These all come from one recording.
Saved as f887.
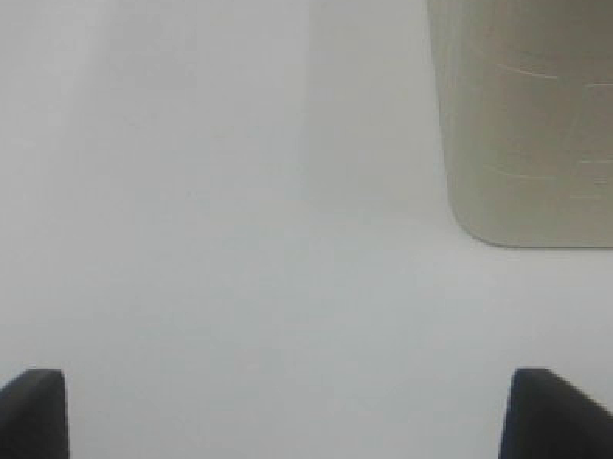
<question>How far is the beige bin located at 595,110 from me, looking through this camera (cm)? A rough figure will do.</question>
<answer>36 cm</answer>
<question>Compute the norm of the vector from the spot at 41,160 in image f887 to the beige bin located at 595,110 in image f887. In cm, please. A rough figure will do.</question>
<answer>34 cm</answer>
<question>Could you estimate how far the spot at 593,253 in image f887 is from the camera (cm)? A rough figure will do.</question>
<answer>45 cm</answer>
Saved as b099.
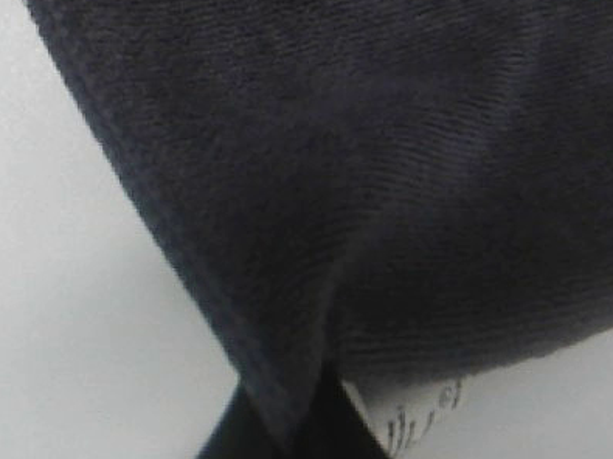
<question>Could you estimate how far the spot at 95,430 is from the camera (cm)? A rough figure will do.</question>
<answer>15 cm</answer>
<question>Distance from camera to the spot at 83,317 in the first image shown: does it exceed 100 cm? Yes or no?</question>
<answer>No</answer>
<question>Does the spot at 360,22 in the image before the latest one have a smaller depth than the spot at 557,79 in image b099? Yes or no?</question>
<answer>No</answer>
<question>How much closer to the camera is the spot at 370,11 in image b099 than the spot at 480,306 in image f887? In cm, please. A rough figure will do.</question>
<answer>28 cm</answer>
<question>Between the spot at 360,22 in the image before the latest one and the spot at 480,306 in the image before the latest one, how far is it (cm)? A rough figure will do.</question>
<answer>27 cm</answer>
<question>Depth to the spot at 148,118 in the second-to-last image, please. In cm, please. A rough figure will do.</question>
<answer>53 cm</answer>
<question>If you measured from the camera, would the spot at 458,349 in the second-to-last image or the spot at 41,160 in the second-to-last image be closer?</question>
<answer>The spot at 458,349 in the second-to-last image</answer>
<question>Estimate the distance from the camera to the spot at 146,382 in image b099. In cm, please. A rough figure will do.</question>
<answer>15 cm</answer>
